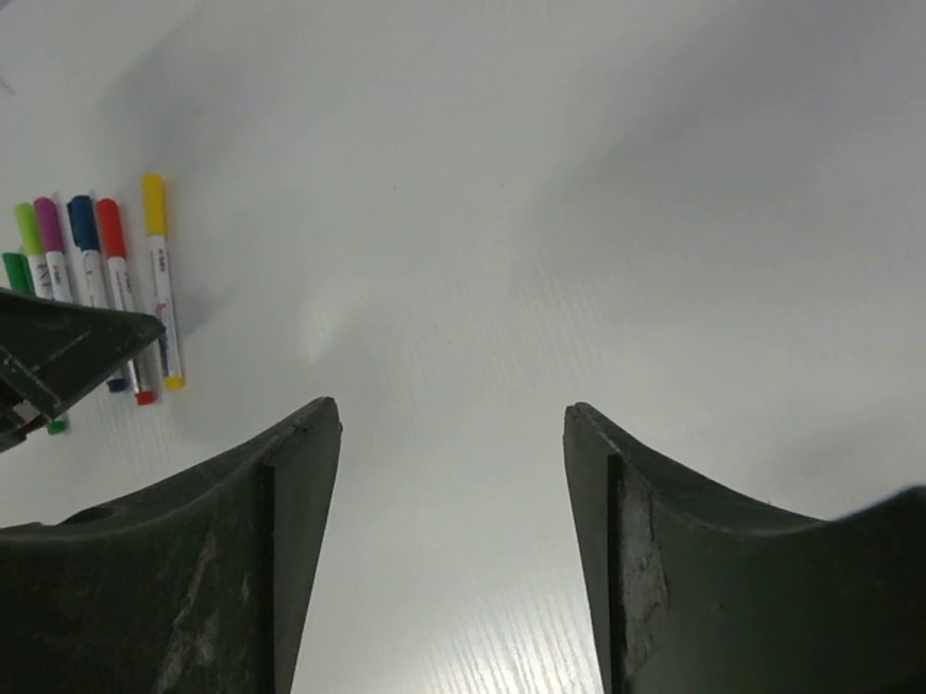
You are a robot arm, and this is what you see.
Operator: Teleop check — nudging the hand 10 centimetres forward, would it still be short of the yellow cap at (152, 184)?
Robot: yes
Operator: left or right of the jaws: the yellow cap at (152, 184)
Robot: left
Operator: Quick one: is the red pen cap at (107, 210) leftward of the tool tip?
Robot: yes
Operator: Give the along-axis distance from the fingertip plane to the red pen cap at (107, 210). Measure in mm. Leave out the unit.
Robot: 227
